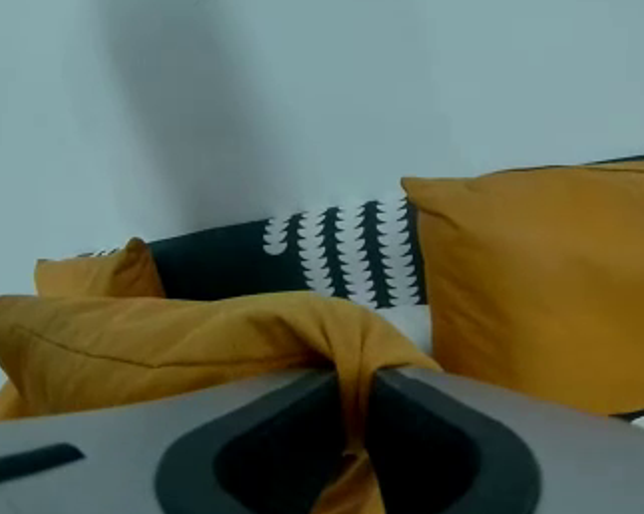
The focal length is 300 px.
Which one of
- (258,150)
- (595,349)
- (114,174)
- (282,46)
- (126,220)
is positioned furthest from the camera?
(126,220)

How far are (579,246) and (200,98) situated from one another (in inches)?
21.43

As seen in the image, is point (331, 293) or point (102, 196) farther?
point (102, 196)

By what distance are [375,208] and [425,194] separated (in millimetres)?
146

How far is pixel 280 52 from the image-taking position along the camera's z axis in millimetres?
355

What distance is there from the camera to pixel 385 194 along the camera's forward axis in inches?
18.14

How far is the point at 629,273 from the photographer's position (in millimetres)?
210

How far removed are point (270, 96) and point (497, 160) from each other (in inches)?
13.84

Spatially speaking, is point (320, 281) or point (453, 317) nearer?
point (453, 317)

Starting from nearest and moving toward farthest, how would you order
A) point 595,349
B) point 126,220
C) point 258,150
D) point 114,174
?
1. point 595,349
2. point 258,150
3. point 114,174
4. point 126,220

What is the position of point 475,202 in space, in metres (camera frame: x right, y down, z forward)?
(0.157, -0.053, 0.279)

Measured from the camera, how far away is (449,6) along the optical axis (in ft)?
0.88

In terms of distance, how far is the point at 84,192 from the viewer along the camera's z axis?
0.63 m

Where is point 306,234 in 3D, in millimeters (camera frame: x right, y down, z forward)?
(-26, -37, 487)

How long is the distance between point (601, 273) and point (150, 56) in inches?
26.59

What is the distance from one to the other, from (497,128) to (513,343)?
0.936 feet

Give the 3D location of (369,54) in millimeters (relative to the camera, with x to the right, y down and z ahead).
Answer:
(58, -261, 331)

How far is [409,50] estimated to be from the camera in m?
0.32

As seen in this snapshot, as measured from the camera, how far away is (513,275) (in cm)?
26.0

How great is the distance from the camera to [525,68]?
287 millimetres

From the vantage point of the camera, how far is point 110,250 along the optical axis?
0.74m

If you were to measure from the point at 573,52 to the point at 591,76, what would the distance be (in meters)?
0.04

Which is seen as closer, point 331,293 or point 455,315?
point 455,315
